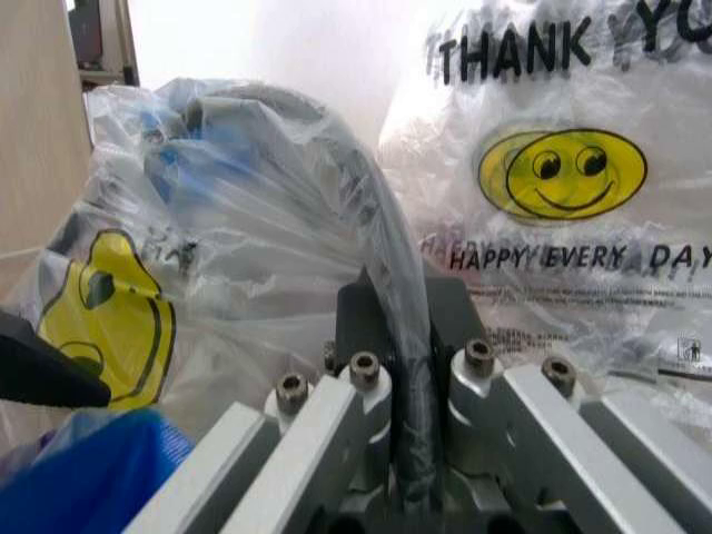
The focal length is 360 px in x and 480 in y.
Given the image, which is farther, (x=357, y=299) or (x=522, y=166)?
(x=522, y=166)

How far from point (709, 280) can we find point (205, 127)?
37.0 cm

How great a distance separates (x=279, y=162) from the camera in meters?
0.139

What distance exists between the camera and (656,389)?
0.996ft

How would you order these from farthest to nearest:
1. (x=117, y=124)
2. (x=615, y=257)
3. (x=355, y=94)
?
(x=355, y=94), (x=615, y=257), (x=117, y=124)

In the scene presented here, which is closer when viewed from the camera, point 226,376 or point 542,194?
point 226,376

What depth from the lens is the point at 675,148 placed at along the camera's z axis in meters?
0.276

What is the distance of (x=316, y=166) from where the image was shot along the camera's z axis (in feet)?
0.399

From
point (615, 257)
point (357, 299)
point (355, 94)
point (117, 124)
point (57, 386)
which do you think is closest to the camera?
point (357, 299)

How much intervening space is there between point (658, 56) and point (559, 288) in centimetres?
15.2

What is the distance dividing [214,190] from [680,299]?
1.176ft

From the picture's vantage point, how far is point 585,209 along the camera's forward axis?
1.033 ft

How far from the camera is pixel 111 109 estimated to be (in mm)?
166

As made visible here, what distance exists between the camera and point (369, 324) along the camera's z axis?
10.3cm

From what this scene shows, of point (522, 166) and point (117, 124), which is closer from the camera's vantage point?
point (117, 124)

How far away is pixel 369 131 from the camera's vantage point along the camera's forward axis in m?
0.451

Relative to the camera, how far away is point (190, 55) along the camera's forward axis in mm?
632

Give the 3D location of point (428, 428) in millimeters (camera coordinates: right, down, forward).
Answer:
(20, 31, 94)

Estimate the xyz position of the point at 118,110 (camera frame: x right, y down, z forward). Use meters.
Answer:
(-0.108, -0.056, 0.166)

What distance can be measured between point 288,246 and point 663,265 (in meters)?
0.320

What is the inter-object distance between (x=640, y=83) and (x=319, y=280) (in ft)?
0.978

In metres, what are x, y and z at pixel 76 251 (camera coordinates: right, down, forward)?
(-0.134, -0.007, 0.174)

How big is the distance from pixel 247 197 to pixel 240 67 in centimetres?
48.8
